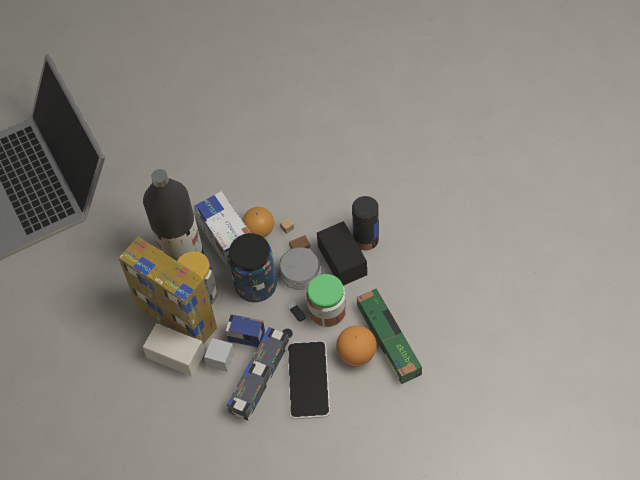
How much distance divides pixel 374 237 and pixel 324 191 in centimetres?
18.3

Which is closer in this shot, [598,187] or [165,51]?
[598,187]

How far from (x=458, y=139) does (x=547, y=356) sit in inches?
21.32

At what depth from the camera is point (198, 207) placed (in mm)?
2461

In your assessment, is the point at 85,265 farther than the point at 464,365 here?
Yes

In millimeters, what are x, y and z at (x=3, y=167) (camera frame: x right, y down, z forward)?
(-691, -158, 2617)

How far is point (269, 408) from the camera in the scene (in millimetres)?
2313

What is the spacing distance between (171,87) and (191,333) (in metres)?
0.661

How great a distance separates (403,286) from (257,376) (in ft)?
1.179

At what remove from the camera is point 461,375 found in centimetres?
232.9

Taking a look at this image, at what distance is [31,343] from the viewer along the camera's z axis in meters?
2.409

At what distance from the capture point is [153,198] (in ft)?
7.395

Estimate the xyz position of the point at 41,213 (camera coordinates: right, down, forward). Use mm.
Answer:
(-592, -56, 2550)

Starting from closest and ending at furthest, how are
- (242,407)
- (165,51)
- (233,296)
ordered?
1. (242,407)
2. (233,296)
3. (165,51)

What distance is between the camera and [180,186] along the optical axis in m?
2.280

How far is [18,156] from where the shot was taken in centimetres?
262.8

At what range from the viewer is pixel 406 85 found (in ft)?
8.837

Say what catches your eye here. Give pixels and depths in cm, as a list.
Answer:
- can (365, 222): 238.1 cm
- block (174, 349): 232.7 cm
